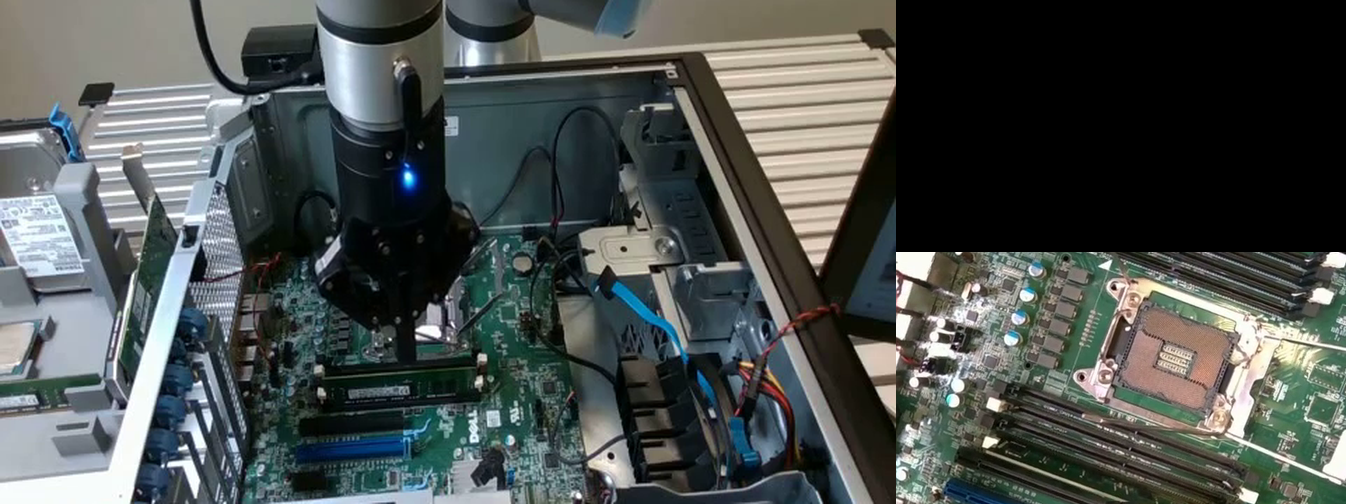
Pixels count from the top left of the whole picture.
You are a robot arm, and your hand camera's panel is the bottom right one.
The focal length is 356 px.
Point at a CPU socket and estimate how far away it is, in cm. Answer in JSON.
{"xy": [1172, 353], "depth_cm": 21.0}
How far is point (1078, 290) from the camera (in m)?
0.20
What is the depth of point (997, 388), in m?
0.19
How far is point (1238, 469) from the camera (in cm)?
20.2
